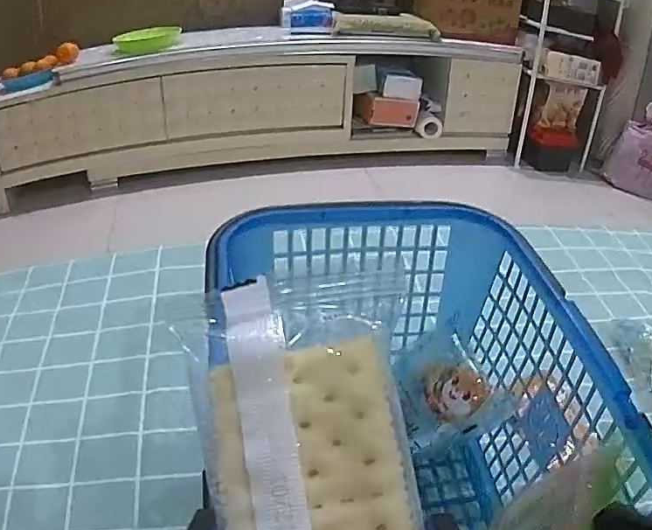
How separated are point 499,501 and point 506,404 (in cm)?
5.8

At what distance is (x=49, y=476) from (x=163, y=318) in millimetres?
163

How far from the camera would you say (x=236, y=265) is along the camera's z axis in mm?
298

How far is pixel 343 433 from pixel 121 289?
0.39 metres

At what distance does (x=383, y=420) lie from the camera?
0.12 metres

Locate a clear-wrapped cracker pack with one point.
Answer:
(322, 505)

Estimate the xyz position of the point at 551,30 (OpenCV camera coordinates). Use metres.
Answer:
(0.726, -0.816, 1.554)

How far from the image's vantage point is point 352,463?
0.11m

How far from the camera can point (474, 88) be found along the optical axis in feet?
5.56

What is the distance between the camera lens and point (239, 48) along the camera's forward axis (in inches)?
56.98

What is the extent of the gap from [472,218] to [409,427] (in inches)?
5.27

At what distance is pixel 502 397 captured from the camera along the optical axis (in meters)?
0.28

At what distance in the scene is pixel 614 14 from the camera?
1554 mm

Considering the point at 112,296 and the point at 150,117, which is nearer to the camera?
the point at 112,296

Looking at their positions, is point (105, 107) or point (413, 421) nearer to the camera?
point (413, 421)

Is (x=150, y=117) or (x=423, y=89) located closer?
(x=150, y=117)

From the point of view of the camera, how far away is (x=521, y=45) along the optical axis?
1667mm

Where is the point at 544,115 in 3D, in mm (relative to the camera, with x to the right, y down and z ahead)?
(755, -558, 1734)
